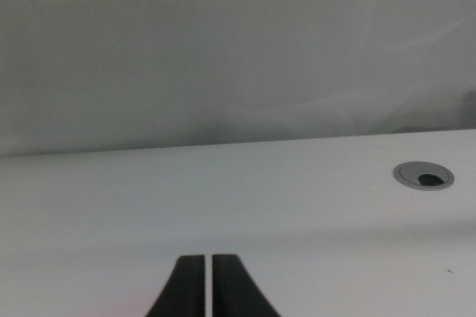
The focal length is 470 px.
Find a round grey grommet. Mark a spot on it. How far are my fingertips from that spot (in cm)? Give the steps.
Where the fingertips would meet: at (219, 289), depth ≈ 11.9 cm
Round grey grommet: at (425, 175), depth ≈ 48.3 cm
Ahead = object depth − fingertip depth = 48.3 − 11.9 = 36.4 cm
Right of the fingertips ≈ 22.8 cm
Down from the fingertips ≈ -1.8 cm
Distance = √(ahead² + right² + down²) = √(36.4² + 22.8² + (-1.8)²) = 43.0 cm
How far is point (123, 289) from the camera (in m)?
0.37
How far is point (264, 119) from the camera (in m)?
0.59
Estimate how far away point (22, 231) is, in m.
0.45
